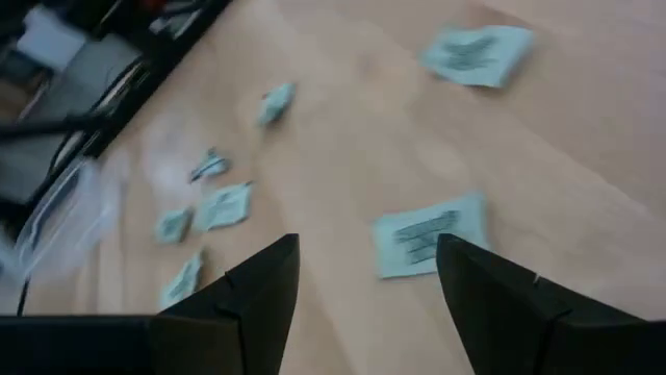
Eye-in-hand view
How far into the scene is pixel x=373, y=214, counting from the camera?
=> 191 mm, roughly.
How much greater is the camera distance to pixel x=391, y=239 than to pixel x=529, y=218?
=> Depth difference is 33 mm.
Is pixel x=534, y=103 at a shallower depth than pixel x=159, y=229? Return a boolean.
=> true
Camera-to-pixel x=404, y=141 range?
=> I'd say 198 mm.
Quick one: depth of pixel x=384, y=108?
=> Roughly 218 mm.
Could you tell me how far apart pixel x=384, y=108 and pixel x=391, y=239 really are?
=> approx 88 mm
